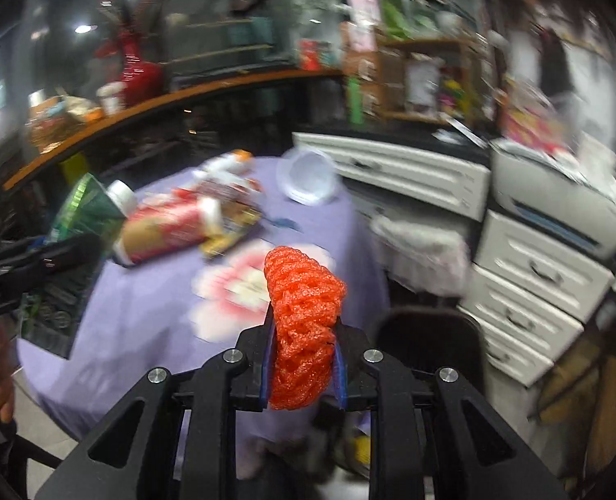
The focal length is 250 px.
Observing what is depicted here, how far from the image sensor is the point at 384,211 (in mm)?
915

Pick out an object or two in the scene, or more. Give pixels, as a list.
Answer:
- orange foam net [301, 324]

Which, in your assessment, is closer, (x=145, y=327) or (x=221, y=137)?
(x=145, y=327)

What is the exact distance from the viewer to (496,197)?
49.5 cm

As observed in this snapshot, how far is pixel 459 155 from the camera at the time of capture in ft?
1.740

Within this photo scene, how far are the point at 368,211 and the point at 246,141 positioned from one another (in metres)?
1.154

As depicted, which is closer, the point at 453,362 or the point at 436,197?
the point at 453,362

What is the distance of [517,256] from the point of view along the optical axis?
0.494 m

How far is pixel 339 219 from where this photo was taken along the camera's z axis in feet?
1.188

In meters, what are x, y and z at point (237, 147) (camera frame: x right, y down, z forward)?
(-0.517, -0.753, 1.680)

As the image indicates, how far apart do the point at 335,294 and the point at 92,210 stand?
144mm

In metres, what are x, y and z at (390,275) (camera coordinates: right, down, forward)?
(0.300, 0.092, 0.874)

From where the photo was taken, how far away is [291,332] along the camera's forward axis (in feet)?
0.279

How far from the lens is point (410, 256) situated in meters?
0.763

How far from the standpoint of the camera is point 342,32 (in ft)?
2.565

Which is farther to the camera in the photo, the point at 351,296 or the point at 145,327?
the point at 351,296

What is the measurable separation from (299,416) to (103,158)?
1946mm

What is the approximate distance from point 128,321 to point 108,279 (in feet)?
0.445
